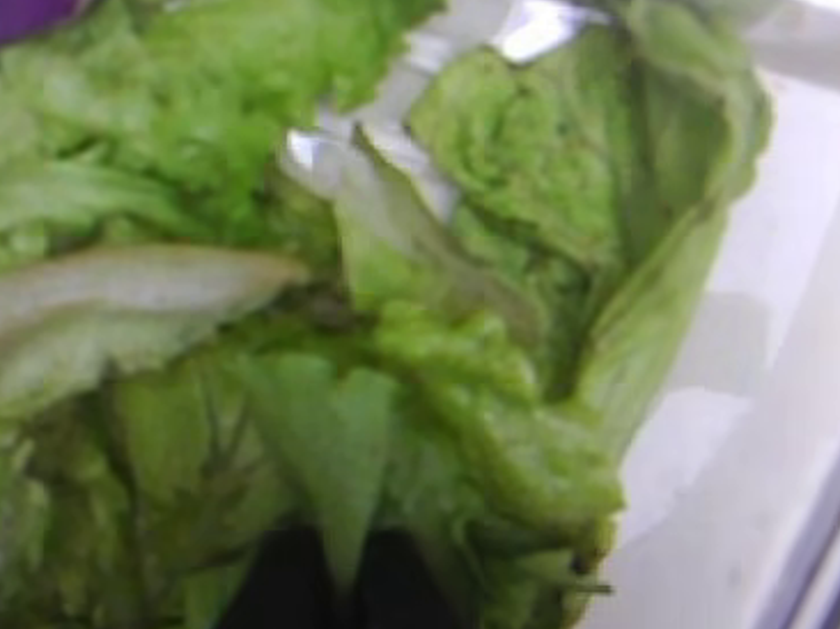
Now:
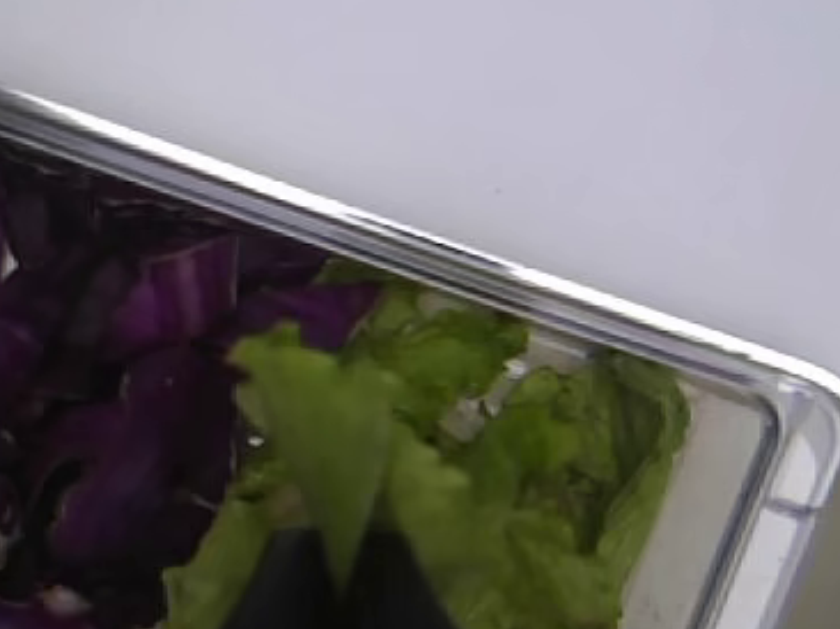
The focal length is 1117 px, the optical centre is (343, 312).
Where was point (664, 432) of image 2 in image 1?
[726, 160]
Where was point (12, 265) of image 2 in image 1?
out of view
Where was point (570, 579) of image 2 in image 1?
[530, 449]
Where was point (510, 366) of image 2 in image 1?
[416, 42]
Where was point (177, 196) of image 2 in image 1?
out of view
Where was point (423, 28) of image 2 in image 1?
out of view
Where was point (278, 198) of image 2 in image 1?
out of view
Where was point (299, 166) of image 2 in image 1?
out of view
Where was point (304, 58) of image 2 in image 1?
out of view
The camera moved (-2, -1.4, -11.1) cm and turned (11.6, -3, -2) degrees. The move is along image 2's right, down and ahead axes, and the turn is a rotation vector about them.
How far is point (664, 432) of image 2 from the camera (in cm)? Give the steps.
Same point in image 1: (726, 160)
Lens distortion: small
With the camera's turn undone = (726, 160) rotated by (-11.6, 3, 2) degrees = (792, 401)
Parallax in x = 792 - 664 = 128 px
Pixels from centre = 792 - 343 = 449 px
Depth = (focal length · move right - pixels from centre · move ahead) / parallax = (1117 · (-2) - 449 · (-11.1)) / 128 = (-2234 - (-4983.9)) / 128 = 2749.9 / 128 = 21.5 cm
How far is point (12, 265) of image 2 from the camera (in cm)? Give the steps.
Same point in image 1: out of view, so can't triangulate
Depth ≈ 22.9 cm
